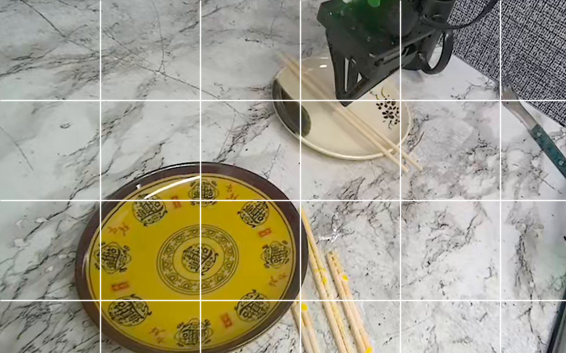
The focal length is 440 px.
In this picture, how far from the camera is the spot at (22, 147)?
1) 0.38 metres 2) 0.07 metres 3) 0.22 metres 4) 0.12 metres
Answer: 1
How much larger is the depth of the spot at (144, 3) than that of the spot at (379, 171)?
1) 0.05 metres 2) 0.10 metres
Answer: 2
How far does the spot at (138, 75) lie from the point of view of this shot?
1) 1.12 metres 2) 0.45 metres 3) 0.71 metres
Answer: 2
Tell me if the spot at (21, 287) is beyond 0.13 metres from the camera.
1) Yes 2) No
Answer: 1
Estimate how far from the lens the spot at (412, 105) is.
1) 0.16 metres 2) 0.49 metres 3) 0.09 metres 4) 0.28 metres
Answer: 2
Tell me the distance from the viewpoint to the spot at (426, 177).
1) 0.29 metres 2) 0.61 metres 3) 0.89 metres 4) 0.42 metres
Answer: 4
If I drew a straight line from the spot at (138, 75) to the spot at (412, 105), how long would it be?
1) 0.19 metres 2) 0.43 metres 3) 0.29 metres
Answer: 3
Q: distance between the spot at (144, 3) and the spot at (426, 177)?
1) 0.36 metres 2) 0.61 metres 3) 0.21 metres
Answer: 1
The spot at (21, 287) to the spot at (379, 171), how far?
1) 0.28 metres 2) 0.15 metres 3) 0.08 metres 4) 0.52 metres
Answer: 1
